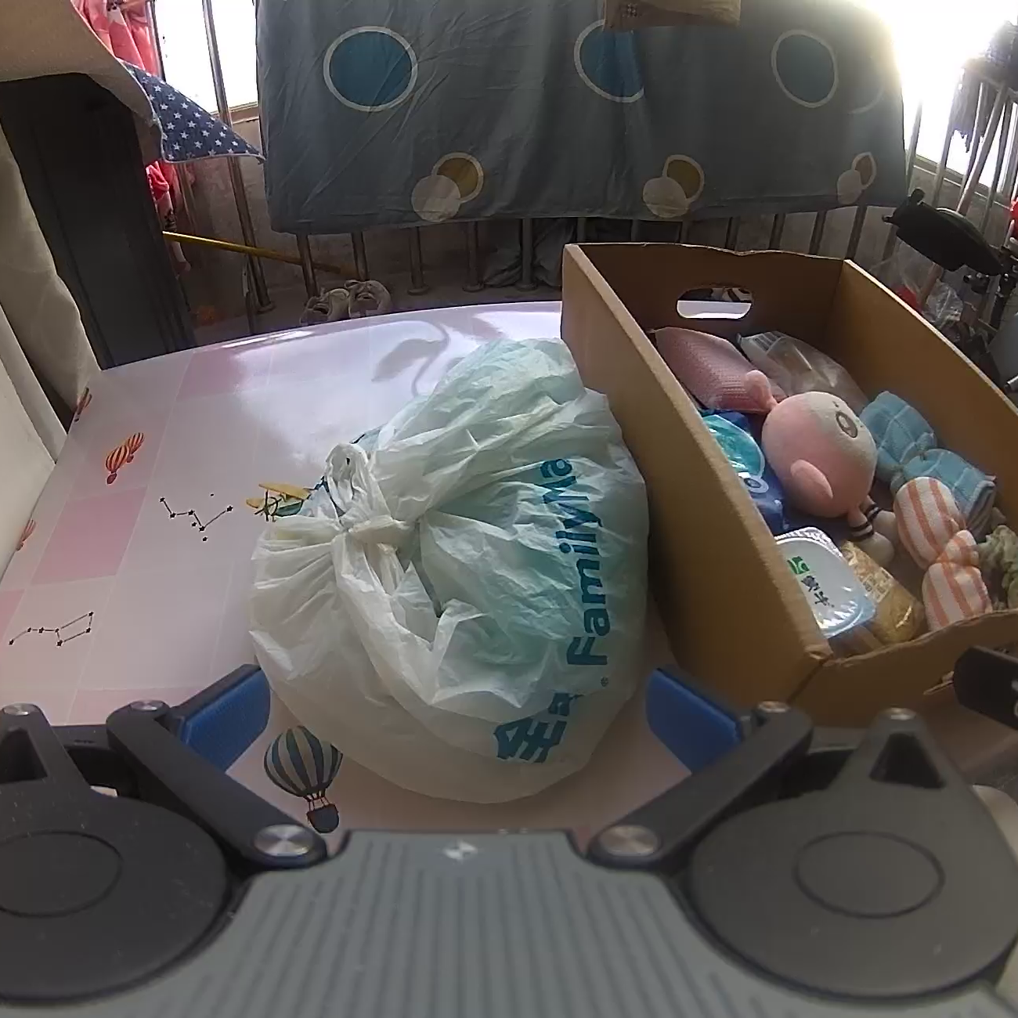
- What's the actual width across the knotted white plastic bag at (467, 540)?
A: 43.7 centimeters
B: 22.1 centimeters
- B
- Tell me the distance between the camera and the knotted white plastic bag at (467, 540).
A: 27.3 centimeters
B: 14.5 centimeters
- A
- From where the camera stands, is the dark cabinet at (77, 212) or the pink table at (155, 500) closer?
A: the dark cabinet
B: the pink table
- B
